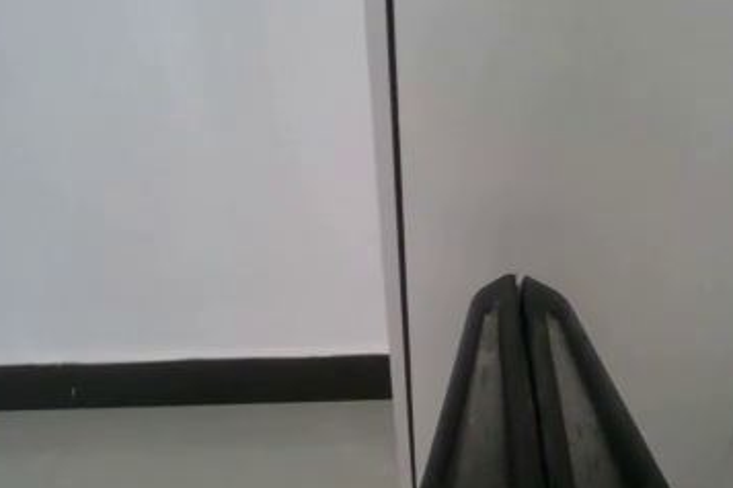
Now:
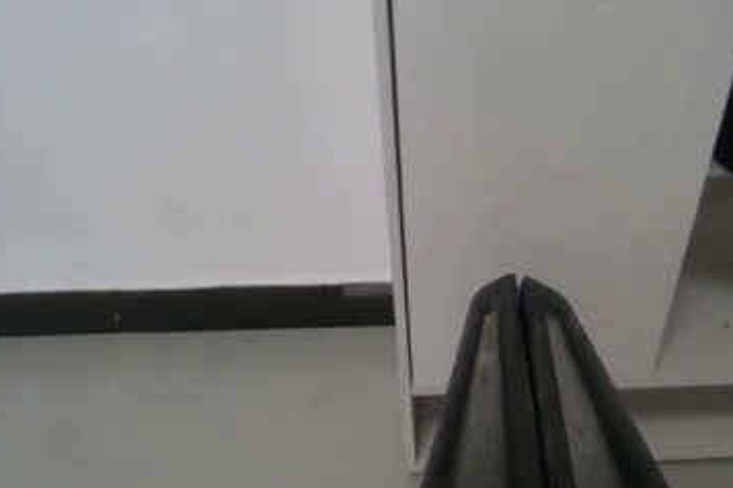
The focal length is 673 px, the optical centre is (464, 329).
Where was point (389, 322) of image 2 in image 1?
[386, 395]
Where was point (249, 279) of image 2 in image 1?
[225, 351]
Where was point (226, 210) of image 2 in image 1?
[197, 276]
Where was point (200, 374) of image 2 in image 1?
[167, 463]
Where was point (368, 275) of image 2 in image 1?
[363, 347]
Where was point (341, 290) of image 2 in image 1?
[333, 362]
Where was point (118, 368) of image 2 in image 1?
[72, 454]
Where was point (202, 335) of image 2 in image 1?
[171, 412]
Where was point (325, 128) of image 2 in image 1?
[312, 185]
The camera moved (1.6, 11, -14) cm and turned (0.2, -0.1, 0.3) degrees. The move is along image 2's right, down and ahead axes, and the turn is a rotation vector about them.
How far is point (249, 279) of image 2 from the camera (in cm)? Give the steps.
Match in image 1: (225, 351)
Lens distortion: small
Corrected for the turn = (225, 351) rotated by (-0.2, 0.1, -0.3) degrees = (226, 355)
Parallax in y = 355 - 279 = 76 px
Pixels from centre = 355 - 329 = 26 px
Depth = (focal length * move down - pixels from centre * move ahead) / parallax = (673 * 11 - 26 * (-14)) / 76 = (7403 - (-364)) / 76 = 7767 / 76 = 102.2 cm
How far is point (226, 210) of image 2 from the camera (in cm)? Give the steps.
Match in image 1: (197, 276)
Lens distortion: small
Corrected for the turn = (197, 276) rotated by (-0.2, 0.1, -0.3) degrees = (198, 280)
Parallax in y = 280 - 210 = 70 px
Pixels from centre = 280 - 329 = -49 px
Depth = (focal length * move down - pixels from centre * move ahead) / parallax = (673 * 11 - (-49) * (-14)) / 70 = (7403 - 686) / 70 = 6717 / 70 = 96.0 cm
